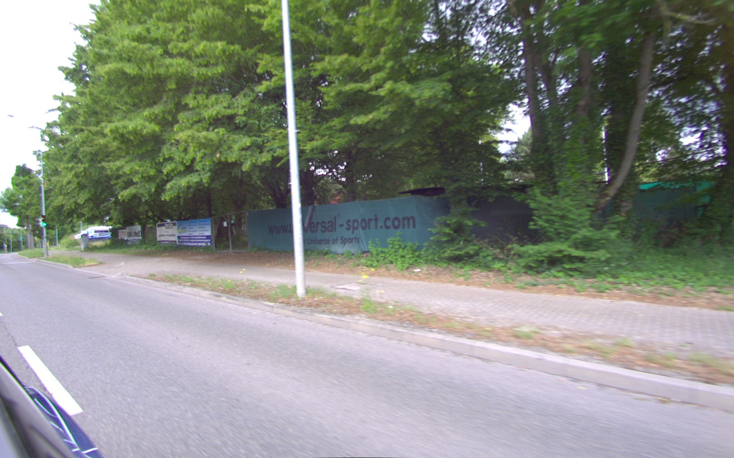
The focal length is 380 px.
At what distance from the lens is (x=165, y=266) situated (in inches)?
660

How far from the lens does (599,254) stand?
757cm

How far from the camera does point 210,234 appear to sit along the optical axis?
71.7 ft

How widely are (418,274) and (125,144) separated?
10360 mm

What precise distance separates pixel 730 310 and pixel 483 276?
4262 millimetres

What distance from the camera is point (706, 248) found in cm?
893

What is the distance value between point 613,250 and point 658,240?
462cm

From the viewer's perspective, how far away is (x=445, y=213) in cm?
1179

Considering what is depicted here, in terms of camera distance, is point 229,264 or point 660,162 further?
point 229,264

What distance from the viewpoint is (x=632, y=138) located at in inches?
403

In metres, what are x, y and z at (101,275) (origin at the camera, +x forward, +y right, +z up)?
(14.95, -10.20, -1.82)

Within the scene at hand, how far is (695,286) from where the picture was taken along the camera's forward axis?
6.72 meters

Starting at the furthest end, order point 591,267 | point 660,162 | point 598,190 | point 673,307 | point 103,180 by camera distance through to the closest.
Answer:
1. point 103,180
2. point 660,162
3. point 598,190
4. point 591,267
5. point 673,307

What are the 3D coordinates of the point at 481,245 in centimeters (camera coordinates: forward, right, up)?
(1028, 325, -48)

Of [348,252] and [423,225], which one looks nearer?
[423,225]

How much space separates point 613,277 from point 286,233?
12.0 m

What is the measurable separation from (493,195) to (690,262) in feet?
15.7

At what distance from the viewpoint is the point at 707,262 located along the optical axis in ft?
28.0

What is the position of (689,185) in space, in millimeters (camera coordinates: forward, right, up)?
(13537, 11644, 1456)

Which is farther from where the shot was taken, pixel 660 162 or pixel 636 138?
pixel 660 162

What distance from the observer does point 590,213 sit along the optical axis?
26.6 ft

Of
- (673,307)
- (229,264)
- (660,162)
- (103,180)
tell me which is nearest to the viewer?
(673,307)

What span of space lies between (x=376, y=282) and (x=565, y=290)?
410 centimetres
